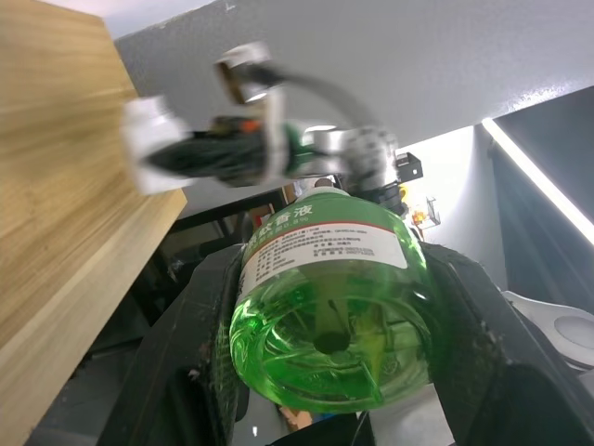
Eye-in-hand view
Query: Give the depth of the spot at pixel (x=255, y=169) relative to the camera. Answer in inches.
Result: 12.3in.
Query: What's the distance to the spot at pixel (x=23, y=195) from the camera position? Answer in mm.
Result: 276mm.
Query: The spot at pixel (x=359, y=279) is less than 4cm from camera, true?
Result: Nope.
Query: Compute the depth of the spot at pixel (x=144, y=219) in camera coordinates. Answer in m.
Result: 0.450m.
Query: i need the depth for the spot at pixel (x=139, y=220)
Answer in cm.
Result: 43.8cm.
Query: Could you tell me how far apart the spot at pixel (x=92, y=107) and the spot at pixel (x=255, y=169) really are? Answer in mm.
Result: 231mm.
